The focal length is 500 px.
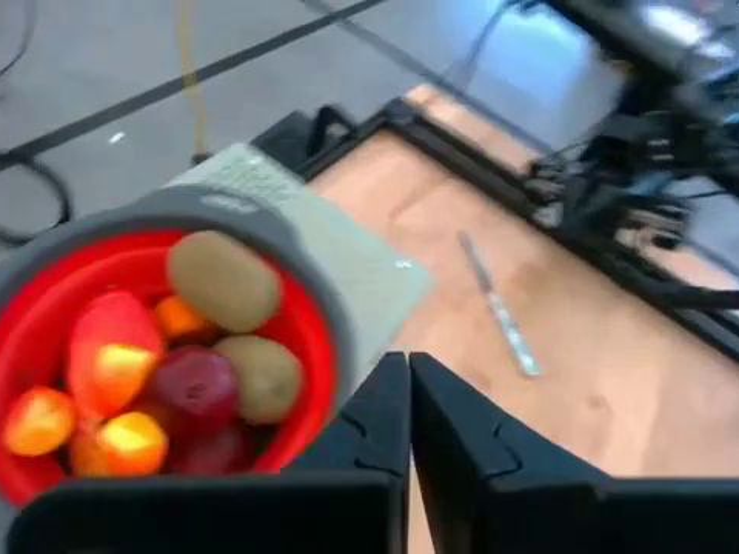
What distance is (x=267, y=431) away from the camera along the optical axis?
0.288 metres

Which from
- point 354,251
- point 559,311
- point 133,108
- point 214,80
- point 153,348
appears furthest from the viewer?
point 214,80

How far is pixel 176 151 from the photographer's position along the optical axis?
185.7cm

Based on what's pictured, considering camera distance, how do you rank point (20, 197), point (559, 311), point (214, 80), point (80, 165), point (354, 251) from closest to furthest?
point (354, 251), point (559, 311), point (20, 197), point (80, 165), point (214, 80)

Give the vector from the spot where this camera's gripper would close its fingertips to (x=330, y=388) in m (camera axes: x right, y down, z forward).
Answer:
(-0.030, 0.044, 0.175)

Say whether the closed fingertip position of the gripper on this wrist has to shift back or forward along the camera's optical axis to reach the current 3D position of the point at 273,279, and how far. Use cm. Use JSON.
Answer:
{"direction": "forward", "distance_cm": 19.1}

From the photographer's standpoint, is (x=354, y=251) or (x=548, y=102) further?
(x=548, y=102)

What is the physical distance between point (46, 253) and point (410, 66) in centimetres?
271.1

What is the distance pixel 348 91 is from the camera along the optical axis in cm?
240.5

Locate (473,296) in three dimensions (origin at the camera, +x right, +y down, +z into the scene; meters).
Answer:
(0.137, 0.025, 0.662)

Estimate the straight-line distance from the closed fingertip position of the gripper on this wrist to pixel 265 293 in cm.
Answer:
19.8

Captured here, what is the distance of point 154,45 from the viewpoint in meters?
2.198

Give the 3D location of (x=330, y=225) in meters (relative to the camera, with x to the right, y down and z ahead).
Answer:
(-0.036, -0.047, 0.455)

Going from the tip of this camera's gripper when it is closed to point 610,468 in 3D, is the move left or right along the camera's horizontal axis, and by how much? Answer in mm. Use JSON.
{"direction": "right", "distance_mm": 265}

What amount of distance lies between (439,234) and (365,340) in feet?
1.170

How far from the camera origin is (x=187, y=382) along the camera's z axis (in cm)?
23.9

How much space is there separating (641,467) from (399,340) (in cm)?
31.4

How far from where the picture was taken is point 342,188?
71.5 cm

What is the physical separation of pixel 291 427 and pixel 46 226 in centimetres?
156.7

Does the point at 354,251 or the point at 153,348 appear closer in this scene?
the point at 153,348

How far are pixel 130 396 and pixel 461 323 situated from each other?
448 millimetres

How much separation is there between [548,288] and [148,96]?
1.878 meters

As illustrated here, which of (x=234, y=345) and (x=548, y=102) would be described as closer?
(x=234, y=345)

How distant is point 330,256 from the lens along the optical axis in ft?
1.419

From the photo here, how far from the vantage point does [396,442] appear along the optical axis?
0.067 meters

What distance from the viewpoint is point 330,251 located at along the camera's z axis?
0.435m

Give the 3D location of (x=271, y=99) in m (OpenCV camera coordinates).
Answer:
(-0.435, -0.789, 2.205)
